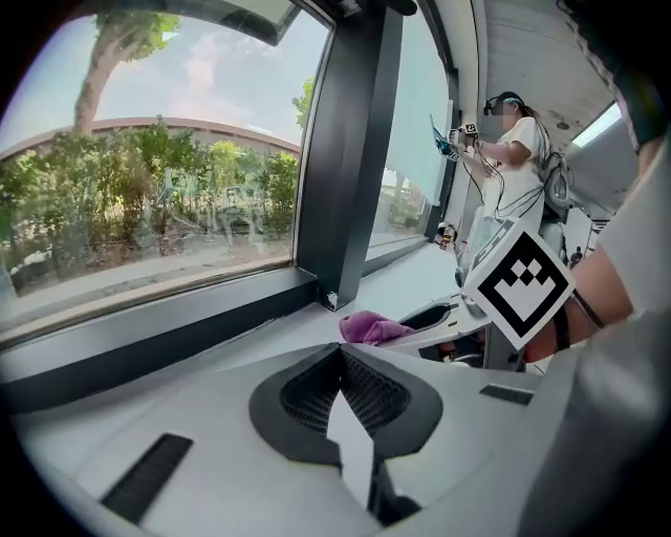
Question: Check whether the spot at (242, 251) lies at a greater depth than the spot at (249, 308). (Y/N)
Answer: Y

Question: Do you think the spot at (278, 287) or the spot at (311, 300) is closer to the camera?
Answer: The spot at (278, 287)

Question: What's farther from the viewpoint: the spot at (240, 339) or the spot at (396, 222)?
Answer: The spot at (396, 222)

